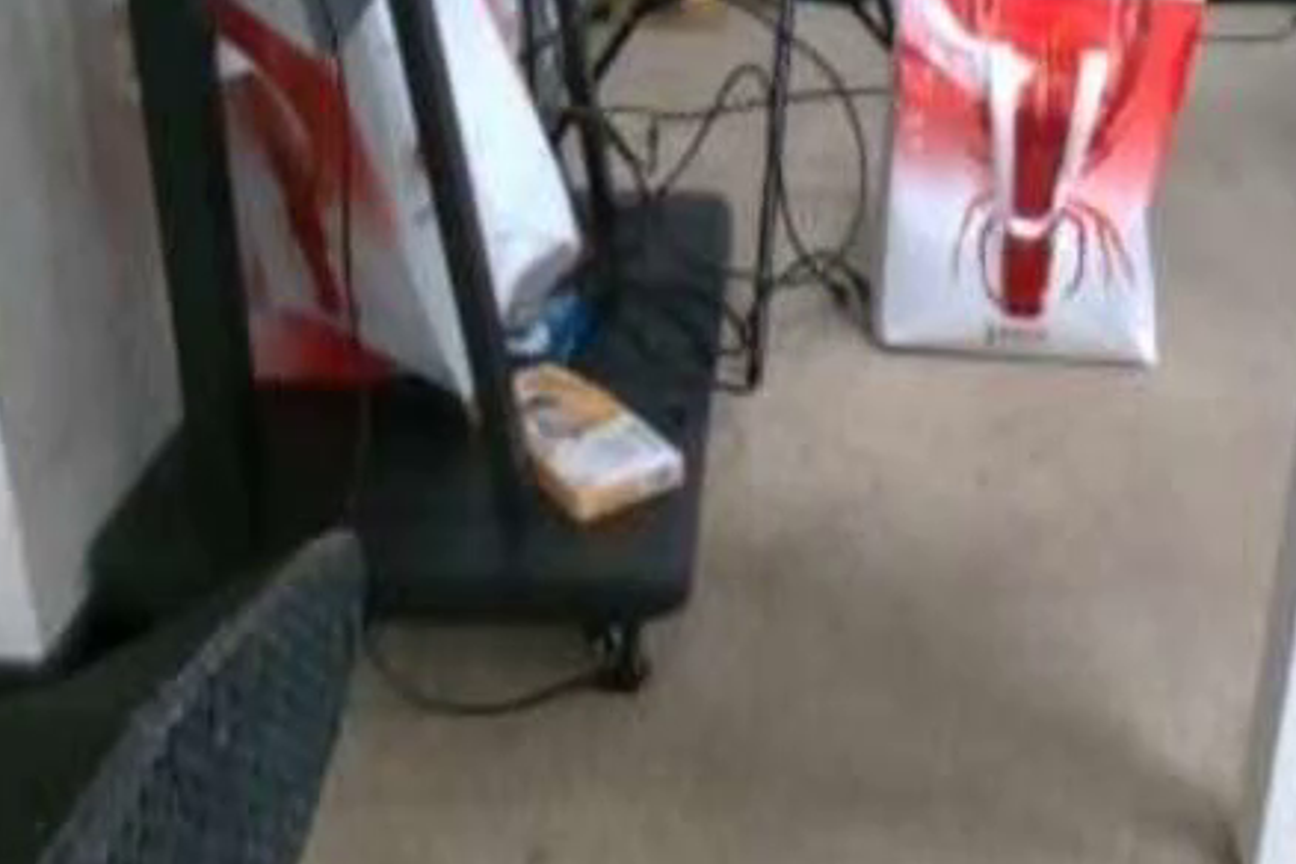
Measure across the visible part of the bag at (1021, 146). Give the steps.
Real size ≈ 26.4 cm
Edges: (894, 137), (1163, 158)
Size in the image = sqrt((1163 - 894)^2 + (158 - 137)^2) = 270 px
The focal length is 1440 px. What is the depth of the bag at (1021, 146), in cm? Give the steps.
Depth = focal length * real size / size in the image = 1440 * 26.4 / 270 = 140.8 cm
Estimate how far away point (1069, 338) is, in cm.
149.3
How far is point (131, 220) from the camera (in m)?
1.052
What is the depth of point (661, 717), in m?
1.014
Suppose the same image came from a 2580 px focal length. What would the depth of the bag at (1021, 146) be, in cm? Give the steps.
Depth = focal length * real size / size in the image = 2580 * 26.4 / 270 = 252.3 cm
